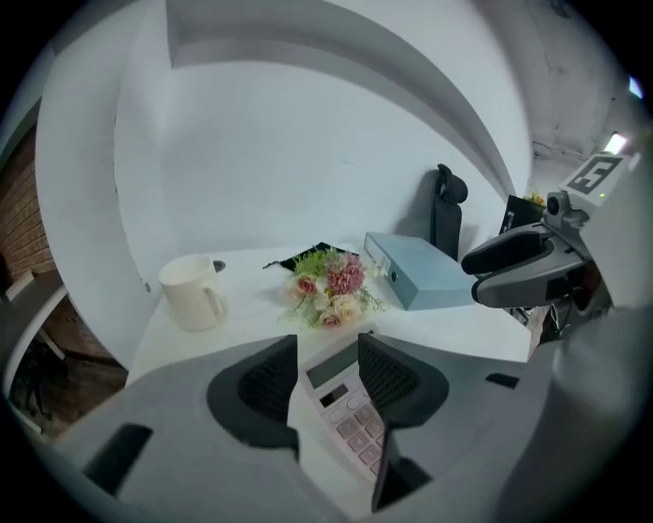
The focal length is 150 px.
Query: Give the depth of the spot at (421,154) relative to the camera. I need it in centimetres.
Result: About 57.0 centimeters from the camera.
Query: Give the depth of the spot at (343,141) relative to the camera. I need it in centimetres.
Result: About 44.4 centimeters from the camera.
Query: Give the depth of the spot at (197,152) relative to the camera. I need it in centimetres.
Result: About 30.5 centimeters from the camera.
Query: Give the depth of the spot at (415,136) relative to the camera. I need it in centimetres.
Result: About 51.4 centimeters from the camera.
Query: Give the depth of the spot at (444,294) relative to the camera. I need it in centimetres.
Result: About 27.0 centimeters from the camera.
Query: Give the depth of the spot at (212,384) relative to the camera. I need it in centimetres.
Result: About 3.9 centimeters from the camera.
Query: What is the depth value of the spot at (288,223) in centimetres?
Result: About 50.3 centimeters.
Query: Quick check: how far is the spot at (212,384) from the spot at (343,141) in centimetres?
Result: About 60.9 centimeters.
